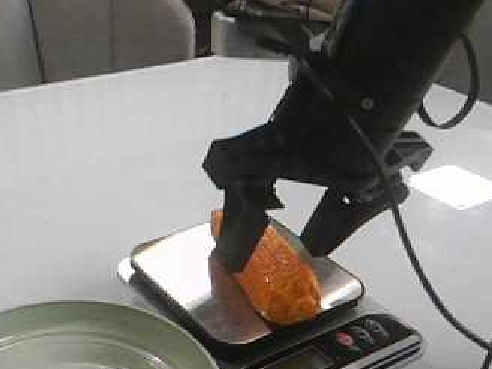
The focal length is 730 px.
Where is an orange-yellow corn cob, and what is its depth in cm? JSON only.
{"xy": [279, 282], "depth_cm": 47.4}
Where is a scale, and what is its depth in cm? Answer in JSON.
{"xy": [351, 342], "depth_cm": 50.6}
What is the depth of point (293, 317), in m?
0.48
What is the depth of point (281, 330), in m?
0.49
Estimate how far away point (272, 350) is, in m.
0.49
